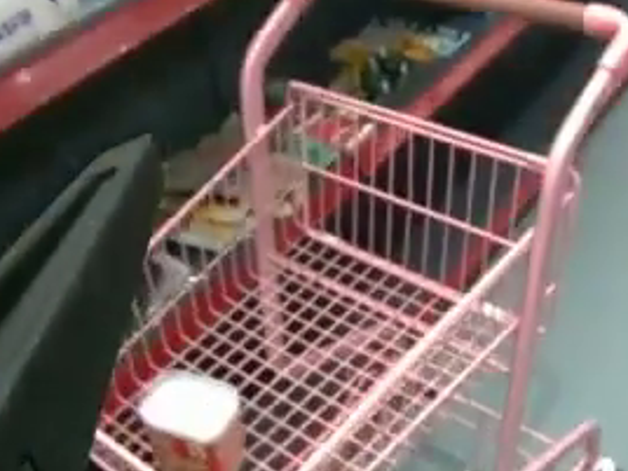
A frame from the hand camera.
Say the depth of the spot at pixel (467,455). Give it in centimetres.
The camera is 139.8 cm from the spot at pixel (467,455).
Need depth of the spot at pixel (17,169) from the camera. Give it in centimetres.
Approximately 115.4 cm.
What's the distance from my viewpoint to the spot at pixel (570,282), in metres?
The spot at pixel (570,282) sits about 1.644 m away.
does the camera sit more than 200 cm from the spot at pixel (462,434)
no
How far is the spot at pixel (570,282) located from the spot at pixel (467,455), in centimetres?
About 47.8 cm.
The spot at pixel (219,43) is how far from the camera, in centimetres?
Around 135.6 cm.
